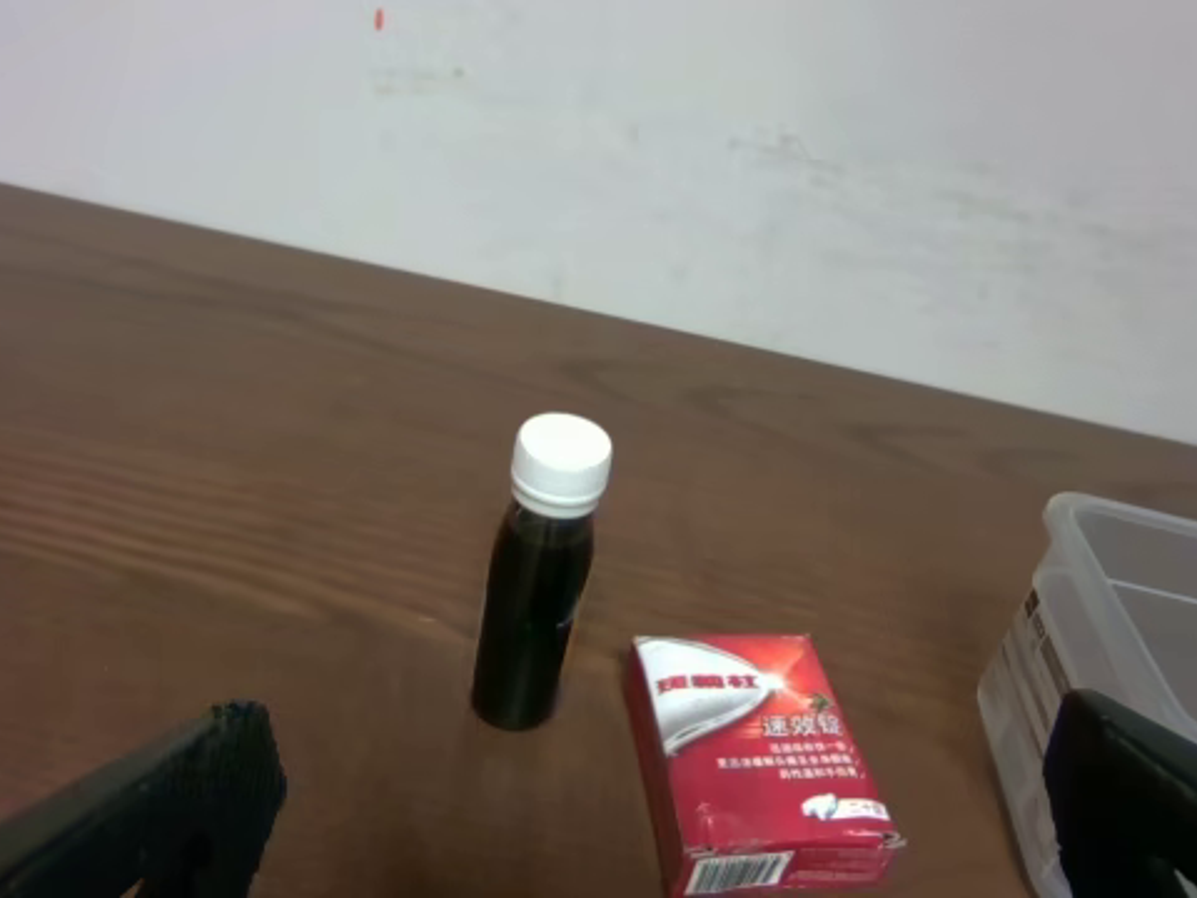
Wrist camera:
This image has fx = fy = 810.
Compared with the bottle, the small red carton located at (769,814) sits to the right in the photo.
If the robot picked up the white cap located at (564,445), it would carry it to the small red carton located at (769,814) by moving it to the right in the frame.
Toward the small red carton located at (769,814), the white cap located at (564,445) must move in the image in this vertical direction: down.
